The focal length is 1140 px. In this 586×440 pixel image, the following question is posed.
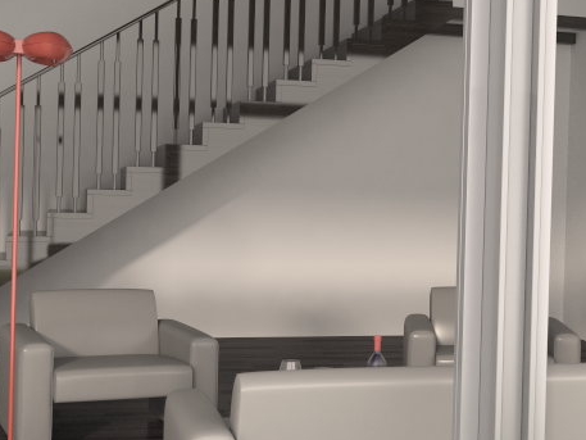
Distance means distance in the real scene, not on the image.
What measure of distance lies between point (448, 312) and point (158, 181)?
9.40ft

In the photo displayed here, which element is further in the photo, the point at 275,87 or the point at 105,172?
the point at 105,172

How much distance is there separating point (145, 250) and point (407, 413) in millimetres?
6246

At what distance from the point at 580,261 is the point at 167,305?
365 centimetres

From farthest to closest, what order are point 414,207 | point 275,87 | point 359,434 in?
1. point 414,207
2. point 275,87
3. point 359,434

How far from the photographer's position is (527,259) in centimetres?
314

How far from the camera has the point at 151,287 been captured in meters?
9.69

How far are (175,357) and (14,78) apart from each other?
4.26 m

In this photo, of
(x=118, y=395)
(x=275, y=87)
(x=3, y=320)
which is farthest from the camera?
(x=3, y=320)

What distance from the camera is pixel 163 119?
9655 mm

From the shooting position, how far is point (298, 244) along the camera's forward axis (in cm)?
990

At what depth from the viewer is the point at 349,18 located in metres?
9.92

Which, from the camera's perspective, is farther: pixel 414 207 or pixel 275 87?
pixel 414 207

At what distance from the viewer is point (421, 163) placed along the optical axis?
397 inches

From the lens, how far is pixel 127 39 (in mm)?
9580

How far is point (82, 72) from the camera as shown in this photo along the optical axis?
9525 millimetres

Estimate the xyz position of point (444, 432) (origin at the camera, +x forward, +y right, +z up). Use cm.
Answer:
(368, 49, -69)

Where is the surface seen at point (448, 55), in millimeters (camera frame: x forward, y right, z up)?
(10104, 1390, 1475)

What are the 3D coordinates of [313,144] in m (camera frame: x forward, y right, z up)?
(9.90, 0.18, 0.66)

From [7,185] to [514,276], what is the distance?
22.8 feet

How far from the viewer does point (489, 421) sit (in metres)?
3.14

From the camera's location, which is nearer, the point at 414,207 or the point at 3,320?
the point at 3,320

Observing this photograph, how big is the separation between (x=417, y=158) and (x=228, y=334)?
2.25 meters
